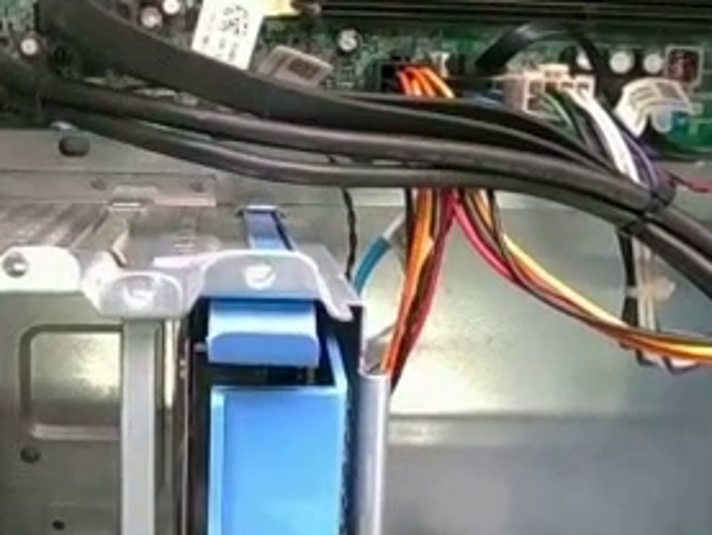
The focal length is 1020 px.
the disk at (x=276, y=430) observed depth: 6 inches.
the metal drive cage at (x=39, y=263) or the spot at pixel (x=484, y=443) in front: The metal drive cage at (x=39, y=263).
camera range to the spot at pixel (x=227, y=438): 6 inches.
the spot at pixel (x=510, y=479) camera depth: 13 inches.
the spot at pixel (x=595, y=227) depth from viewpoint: 13 inches.
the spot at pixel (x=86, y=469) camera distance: 12 inches.
